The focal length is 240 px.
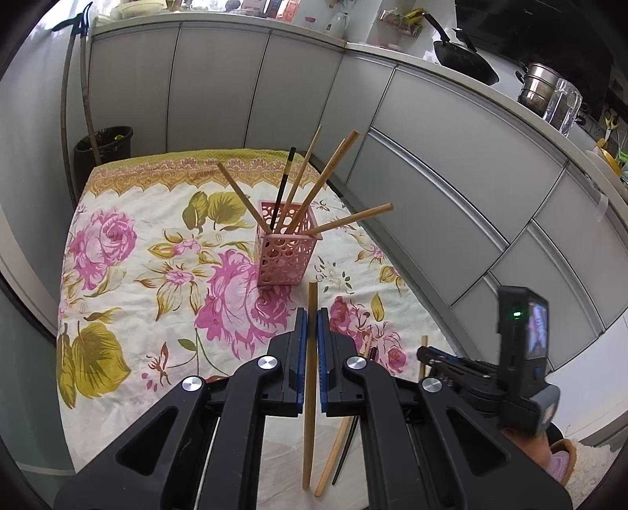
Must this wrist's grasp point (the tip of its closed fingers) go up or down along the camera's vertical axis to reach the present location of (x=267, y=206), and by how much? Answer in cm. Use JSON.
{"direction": "up", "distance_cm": 10.4}

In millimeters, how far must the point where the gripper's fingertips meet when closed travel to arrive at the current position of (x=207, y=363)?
191

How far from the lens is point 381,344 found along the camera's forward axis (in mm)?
332

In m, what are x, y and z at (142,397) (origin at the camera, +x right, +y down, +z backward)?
(-0.190, 0.157, -0.183)

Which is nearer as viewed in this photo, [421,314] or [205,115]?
[421,314]

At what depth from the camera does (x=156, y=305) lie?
0.270 m

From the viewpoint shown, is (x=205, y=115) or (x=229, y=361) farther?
(x=205, y=115)

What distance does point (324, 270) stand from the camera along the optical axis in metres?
0.404

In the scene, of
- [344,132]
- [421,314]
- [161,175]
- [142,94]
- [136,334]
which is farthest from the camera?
[344,132]

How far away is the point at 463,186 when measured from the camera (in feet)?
2.107

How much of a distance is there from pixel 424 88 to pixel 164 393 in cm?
104.1

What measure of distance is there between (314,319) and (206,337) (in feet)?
0.693

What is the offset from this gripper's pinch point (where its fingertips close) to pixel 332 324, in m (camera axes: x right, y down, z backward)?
(0.027, 0.062, -0.205)

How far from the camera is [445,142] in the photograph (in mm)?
653

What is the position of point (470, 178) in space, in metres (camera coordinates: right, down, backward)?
(0.487, -0.244, -0.614)

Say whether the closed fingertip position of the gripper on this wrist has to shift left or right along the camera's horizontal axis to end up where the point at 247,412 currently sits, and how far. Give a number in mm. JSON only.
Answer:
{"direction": "left", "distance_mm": 18}

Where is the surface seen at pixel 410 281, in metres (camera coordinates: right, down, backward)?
(0.393, 0.103, -0.931)

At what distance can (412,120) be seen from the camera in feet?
2.422

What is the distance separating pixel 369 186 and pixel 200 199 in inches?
30.22

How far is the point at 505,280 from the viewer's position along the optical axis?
0.562 m

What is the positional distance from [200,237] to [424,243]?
0.743 metres

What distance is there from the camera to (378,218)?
1.001m

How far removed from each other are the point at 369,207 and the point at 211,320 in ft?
2.921

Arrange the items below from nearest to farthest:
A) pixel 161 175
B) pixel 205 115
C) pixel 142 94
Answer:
pixel 161 175 → pixel 142 94 → pixel 205 115

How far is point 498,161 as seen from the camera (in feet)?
1.688

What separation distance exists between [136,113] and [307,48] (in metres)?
0.833
